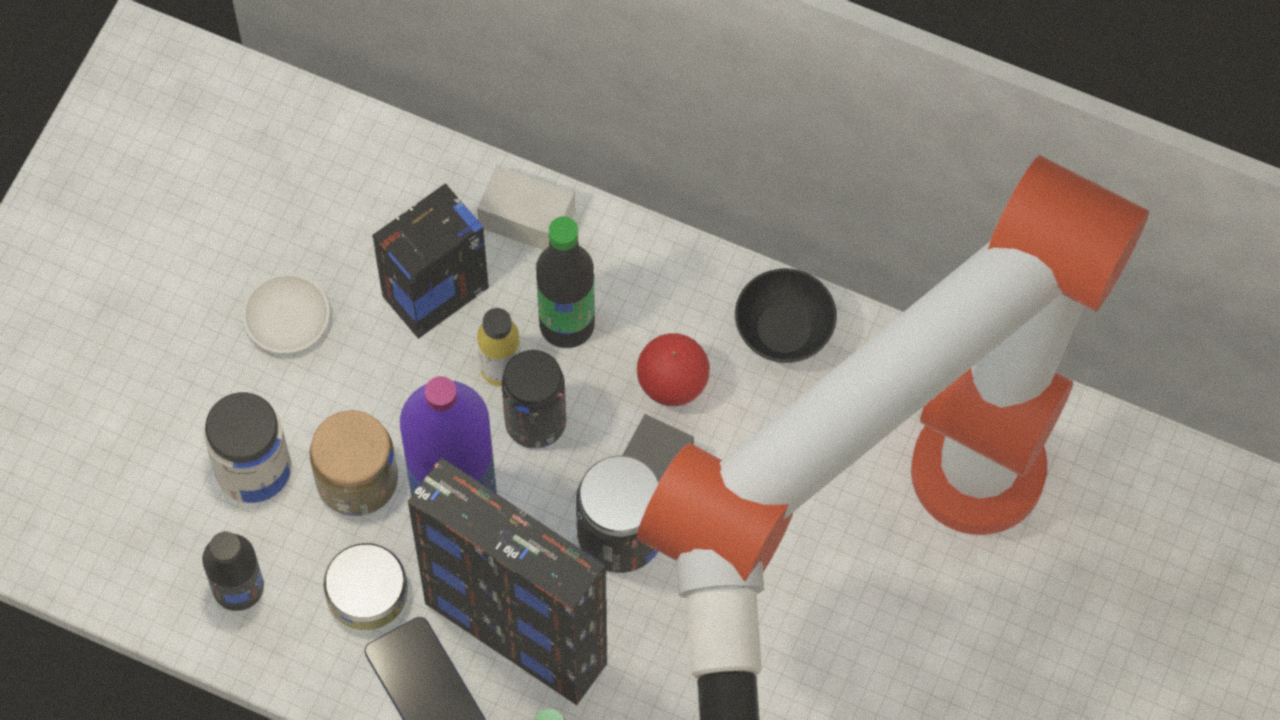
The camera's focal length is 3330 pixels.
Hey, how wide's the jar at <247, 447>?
Maybe 0.08 meters.
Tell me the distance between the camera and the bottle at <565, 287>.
Roughly 3.39 meters from the viewpoint.
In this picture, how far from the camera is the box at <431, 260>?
That's 3.39 meters.
